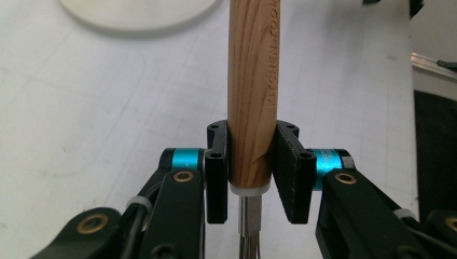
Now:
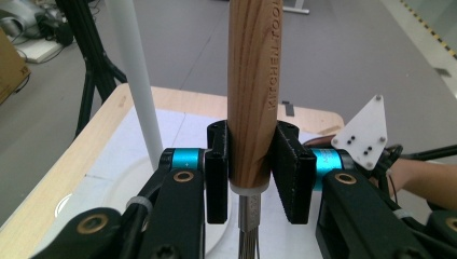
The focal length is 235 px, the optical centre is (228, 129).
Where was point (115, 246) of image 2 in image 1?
on the gripper
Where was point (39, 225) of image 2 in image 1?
out of view
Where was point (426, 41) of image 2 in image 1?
out of view
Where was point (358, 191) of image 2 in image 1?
on the gripper
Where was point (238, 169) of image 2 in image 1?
on the gripper
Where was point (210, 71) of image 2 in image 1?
out of view
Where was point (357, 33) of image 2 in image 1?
out of view
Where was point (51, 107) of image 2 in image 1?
out of view
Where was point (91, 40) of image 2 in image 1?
out of view
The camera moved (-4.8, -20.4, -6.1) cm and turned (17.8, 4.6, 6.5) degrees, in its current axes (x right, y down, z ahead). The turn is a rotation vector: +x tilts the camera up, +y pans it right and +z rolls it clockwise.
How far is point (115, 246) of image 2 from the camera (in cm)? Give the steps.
Match in image 1: it moves with the camera, so can't triangulate
Depth by eye ≈ 5.3 cm
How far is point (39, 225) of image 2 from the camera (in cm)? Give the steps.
Match in image 1: out of view, so can't triangulate
Depth by eye ≈ 36.7 cm
